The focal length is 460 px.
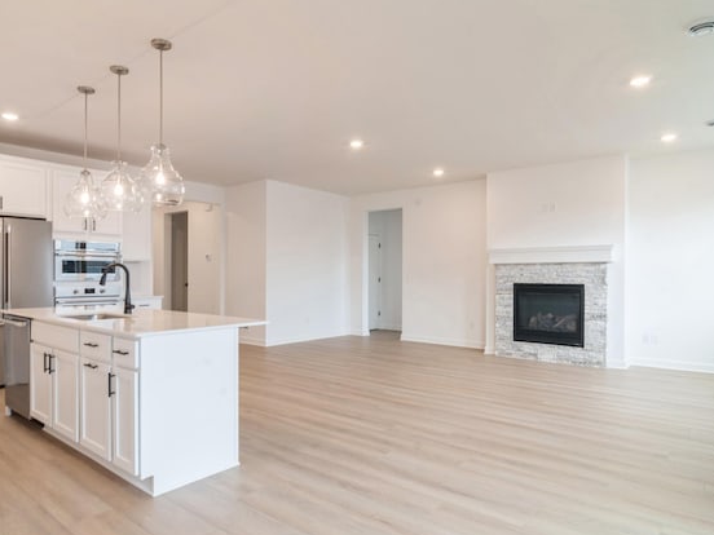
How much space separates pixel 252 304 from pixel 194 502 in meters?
5.36

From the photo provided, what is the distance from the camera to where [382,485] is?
2.63 m

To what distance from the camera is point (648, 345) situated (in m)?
6.12

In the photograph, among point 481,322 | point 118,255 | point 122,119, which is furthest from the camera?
point 481,322

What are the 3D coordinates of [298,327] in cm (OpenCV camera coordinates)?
(-104, 106, 806)

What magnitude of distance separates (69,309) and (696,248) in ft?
23.0

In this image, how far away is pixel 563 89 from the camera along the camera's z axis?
3876mm

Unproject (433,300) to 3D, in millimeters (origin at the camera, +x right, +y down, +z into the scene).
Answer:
(1341, 577, 8017)

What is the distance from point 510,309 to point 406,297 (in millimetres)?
2058

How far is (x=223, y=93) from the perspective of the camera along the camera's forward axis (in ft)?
12.8

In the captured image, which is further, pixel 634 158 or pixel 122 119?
pixel 634 158

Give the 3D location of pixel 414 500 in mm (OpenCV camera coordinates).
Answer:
(307, 1250, 2451)

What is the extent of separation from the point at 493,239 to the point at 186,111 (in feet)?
15.3

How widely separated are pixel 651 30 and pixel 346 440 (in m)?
3.39

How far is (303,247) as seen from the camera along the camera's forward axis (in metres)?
8.23

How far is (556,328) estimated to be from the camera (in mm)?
6419

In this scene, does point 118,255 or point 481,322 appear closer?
point 118,255

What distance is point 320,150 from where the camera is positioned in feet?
19.0

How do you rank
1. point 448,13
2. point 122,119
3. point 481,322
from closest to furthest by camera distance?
point 448,13
point 122,119
point 481,322

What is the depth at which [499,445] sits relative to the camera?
10.7 feet

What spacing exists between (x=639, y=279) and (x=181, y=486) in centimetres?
607

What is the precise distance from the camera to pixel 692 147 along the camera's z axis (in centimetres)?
571

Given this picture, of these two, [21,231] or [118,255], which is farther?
[118,255]
